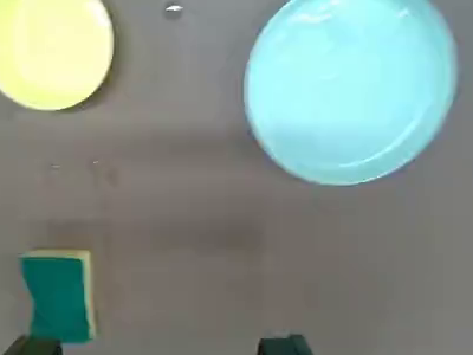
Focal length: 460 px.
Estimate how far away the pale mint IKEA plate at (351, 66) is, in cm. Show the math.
Actual size ~ 18.7 cm
Edge pixels: (245, 79), (455, 79)
Size in pixels = 455 - 245 = 210 px
Distance from the camera = focal length * actual size / size in pixels = 460 * 18.7 / 210 = 41.0 cm
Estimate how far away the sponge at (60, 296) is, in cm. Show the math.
Actual size ~ 6.2 cm
Edge pixels: (34, 298), (91, 294)
Size in pixels = sqrt((91 - 34)**2 + (298 - 294)**2) = 57 px
Distance from the camera = focal length * actual size / size in pixels = 460 * 6.2 / 57 = 50.0 cm
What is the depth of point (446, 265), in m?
0.479
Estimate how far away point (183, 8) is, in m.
0.417
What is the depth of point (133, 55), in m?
0.433
